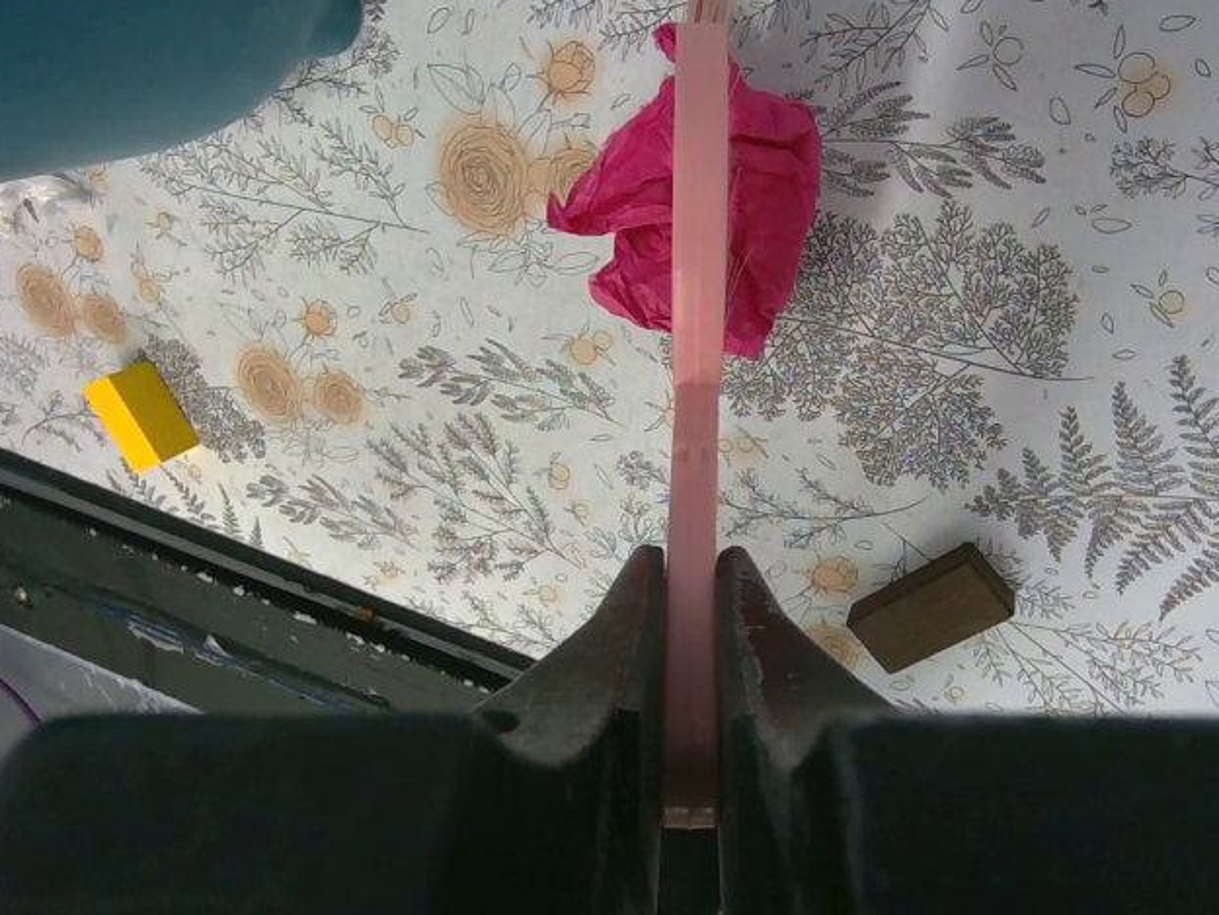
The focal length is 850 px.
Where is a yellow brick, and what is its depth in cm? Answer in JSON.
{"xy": [139, 412], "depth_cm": 42.9}
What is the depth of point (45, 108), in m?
0.23
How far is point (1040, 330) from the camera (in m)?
0.29
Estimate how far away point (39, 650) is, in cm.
60.3
